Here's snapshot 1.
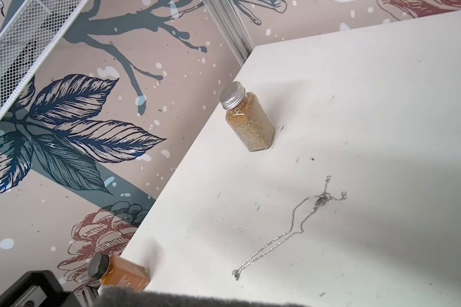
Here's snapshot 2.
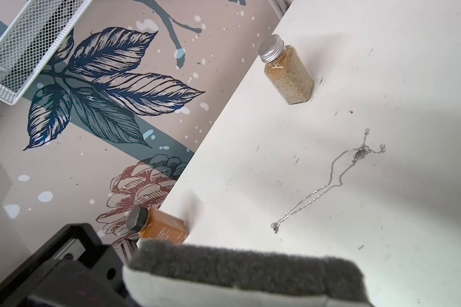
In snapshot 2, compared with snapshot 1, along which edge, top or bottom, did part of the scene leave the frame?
top
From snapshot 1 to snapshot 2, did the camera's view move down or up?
down
